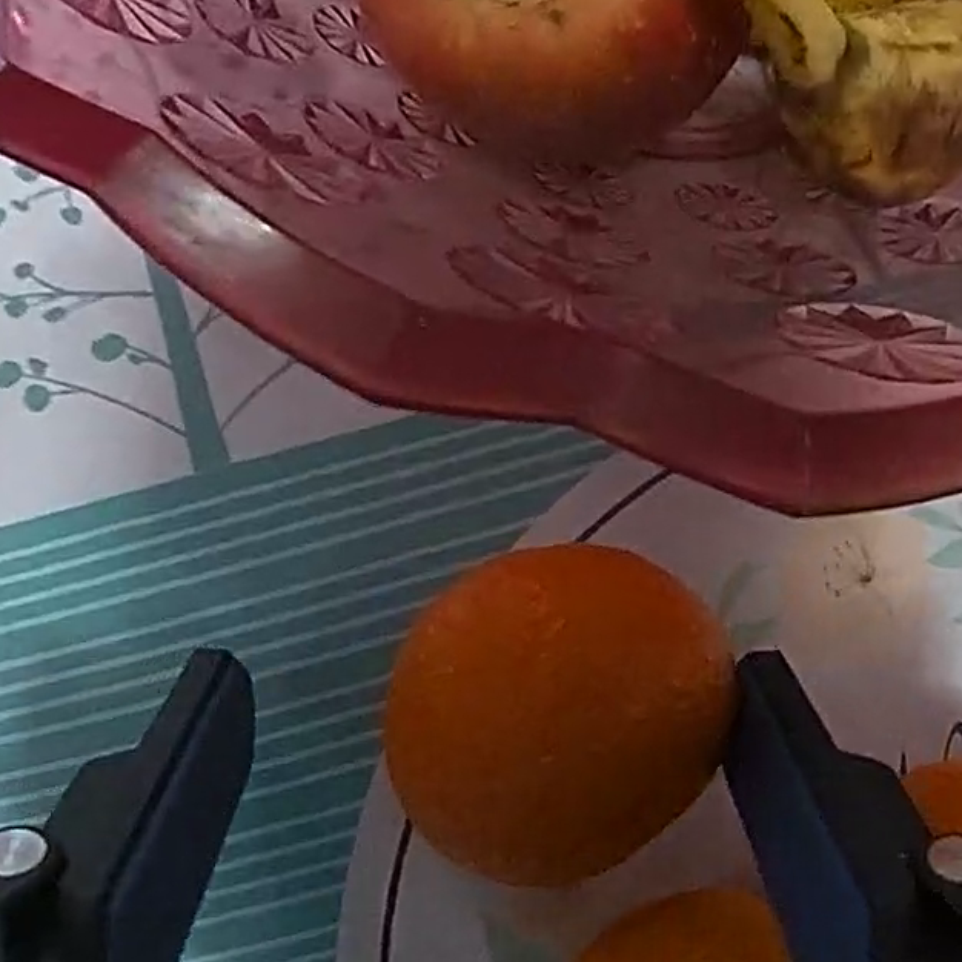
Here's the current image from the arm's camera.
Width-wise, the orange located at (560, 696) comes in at 42 mm.
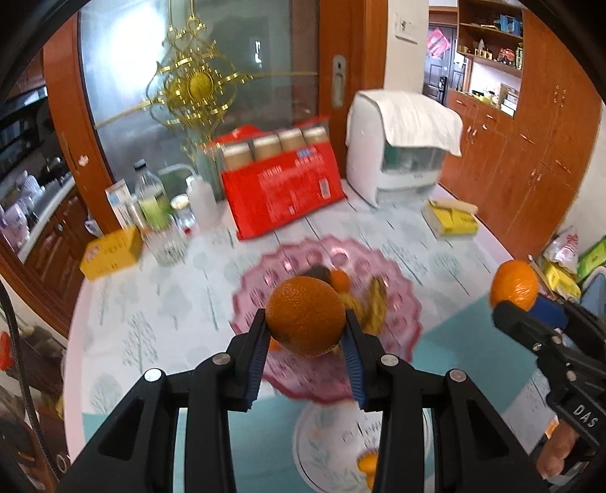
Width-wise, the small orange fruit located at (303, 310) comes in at 37 mm.
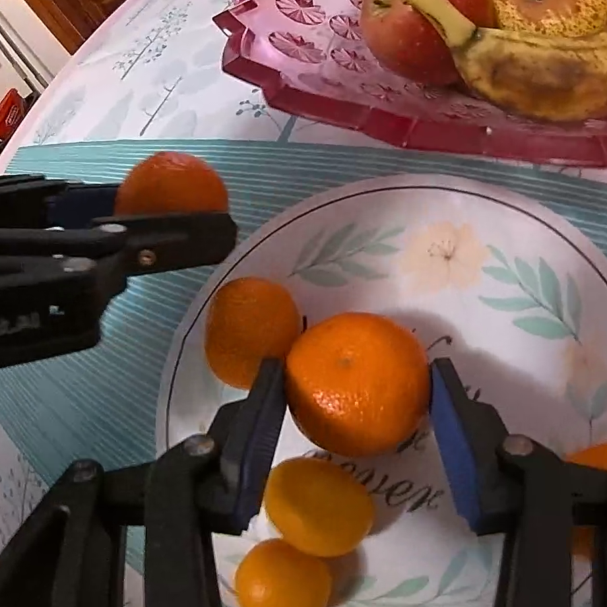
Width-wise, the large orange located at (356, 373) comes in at 41 mm.
